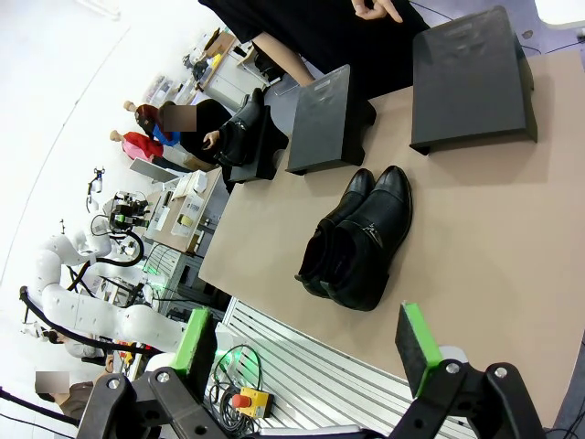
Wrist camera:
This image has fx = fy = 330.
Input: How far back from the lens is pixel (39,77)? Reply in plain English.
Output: From the look of it, pixel (39,77) is 363.7 cm from the camera.
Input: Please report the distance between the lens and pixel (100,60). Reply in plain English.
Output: Pixel (100,60) has a depth from the camera of 413.6 cm.
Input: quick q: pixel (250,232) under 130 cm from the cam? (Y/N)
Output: Y
